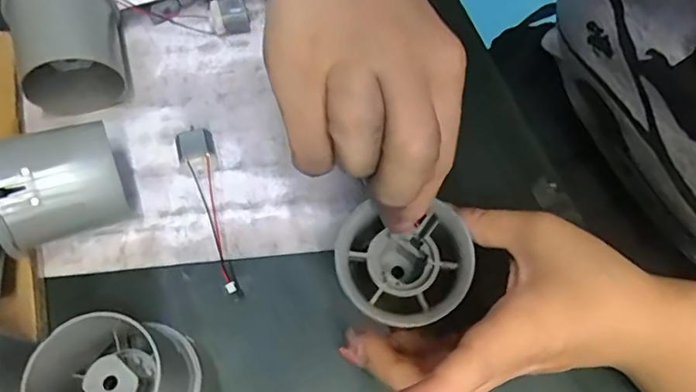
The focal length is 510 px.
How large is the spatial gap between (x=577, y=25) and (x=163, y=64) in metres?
0.239

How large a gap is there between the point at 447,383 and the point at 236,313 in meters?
0.126

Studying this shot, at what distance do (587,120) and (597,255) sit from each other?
0.537ft

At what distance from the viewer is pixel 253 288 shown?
0.258 meters

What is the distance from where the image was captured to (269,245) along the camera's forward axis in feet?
0.868

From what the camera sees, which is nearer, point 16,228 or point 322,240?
point 16,228

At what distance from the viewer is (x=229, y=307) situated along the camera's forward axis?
25.4 centimetres

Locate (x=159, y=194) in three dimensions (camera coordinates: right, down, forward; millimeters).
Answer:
(-102, -1, 275)

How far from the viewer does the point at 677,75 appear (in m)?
0.240

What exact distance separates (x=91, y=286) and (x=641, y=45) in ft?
0.972

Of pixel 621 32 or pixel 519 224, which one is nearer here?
pixel 519 224

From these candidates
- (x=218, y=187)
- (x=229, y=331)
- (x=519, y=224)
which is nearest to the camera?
(x=519, y=224)

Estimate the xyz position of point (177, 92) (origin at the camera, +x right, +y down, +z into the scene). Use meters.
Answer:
(-0.100, -0.061, 0.300)

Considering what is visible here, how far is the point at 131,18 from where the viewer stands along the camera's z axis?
31.2cm

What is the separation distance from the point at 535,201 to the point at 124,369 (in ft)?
0.711

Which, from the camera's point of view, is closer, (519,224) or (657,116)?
(519,224)

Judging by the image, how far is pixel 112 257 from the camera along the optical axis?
10.27 inches

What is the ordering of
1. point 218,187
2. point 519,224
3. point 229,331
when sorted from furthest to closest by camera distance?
point 218,187, point 229,331, point 519,224

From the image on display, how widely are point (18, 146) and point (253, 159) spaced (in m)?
0.110

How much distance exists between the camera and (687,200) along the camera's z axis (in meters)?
0.255

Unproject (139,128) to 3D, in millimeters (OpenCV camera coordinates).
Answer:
(-118, -38, 289)

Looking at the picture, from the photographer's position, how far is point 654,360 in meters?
0.210

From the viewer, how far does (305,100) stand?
160mm
